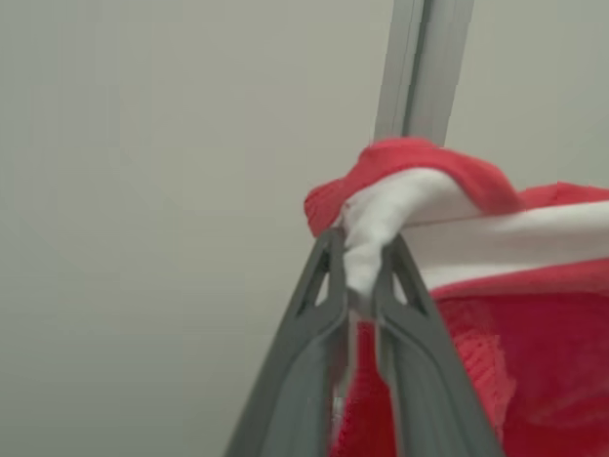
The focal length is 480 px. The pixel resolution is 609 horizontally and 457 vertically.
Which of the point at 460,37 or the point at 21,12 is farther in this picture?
the point at 460,37

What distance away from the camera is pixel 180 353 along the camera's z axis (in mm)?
519

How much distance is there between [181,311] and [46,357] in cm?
12.8

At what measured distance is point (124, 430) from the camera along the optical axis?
54.1cm

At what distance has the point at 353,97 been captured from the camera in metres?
0.450

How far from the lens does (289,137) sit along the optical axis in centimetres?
45.2

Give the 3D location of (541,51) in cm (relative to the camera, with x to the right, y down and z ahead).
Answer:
(24.4, -18.3, 45.7)

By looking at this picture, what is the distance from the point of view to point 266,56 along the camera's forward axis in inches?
16.51

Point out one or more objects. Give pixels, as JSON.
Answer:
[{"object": "soft red cloth garment", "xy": [575, 343]}]

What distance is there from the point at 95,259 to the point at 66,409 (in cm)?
17.0

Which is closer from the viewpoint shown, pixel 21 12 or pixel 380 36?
pixel 21 12

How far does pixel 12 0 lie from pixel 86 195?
157 millimetres

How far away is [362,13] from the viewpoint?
0.421m

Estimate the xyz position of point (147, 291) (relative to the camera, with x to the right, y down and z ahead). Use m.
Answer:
(-0.147, 0.060, 0.483)

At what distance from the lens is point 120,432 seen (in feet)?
1.773

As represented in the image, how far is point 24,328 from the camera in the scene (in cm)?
47.0
